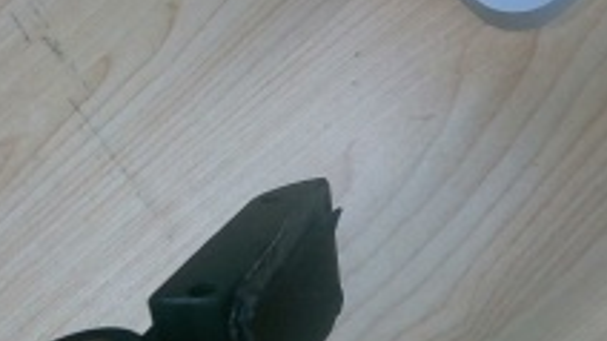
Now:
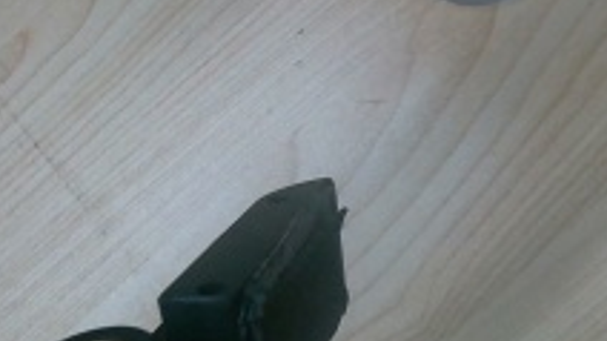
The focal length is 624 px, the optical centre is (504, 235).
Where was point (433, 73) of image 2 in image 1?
[480, 91]
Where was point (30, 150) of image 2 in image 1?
[106, 161]
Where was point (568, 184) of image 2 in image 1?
[606, 194]
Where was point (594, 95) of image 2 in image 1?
out of view
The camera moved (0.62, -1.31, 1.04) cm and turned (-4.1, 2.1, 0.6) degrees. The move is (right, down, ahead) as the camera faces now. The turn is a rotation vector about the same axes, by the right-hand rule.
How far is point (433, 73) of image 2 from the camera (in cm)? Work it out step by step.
Match in image 1: (480, 91)
Lens distortion: small
Without the rotation = (480, 91) rotated by (4.1, -2.1, -0.6) degrees = (455, 43)
Shift in y = 43 - 73 = -30 px
Pixels from centre = 43 - 235 = -192 px
Depth = (focal length * move down - pixels from centre * move ahead) / shift = (624 * (-1.31) - (-192) * 1.04) / (-30) = (-817.44 - (-199.68)) / (-30) = -617.76 / (-30) = 20.6 cm
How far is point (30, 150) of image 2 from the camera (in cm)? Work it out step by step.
Match in image 1: (106, 161)
Lens distortion: too large to triangulate
Estimated depth: about 21.5 cm
